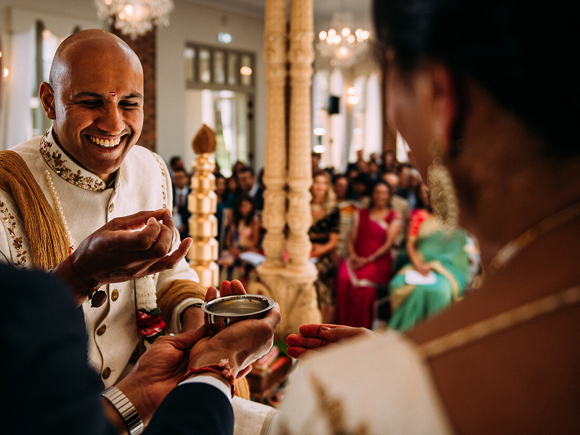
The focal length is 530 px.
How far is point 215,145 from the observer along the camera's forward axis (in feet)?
8.62

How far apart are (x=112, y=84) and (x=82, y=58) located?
0.11m

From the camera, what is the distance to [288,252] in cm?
426

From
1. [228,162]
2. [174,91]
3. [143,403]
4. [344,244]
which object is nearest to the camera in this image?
[143,403]

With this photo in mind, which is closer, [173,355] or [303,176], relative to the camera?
[173,355]

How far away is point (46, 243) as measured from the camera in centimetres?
137

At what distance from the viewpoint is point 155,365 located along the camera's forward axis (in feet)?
3.53

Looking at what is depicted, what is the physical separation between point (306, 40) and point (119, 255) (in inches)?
130

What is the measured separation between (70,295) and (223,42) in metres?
11.0

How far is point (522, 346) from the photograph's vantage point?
52 centimetres

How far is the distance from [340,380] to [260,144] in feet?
38.5

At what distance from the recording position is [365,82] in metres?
13.9

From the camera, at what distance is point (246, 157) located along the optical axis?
12.2m

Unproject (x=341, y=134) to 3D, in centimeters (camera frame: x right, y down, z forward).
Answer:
(135, -220, 1408)

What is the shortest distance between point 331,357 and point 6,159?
3.96ft

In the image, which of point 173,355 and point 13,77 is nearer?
point 173,355

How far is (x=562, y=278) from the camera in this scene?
1.74 ft

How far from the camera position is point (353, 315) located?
5.10m

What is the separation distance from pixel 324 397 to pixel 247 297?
0.59 m

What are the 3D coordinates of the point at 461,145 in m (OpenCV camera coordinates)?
(0.20, -0.08, 0.63)

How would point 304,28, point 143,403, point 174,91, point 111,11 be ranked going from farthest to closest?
1. point 174,91
2. point 111,11
3. point 304,28
4. point 143,403

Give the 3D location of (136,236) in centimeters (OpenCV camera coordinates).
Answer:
(-35, 4, 118)

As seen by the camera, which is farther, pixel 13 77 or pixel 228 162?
pixel 228 162
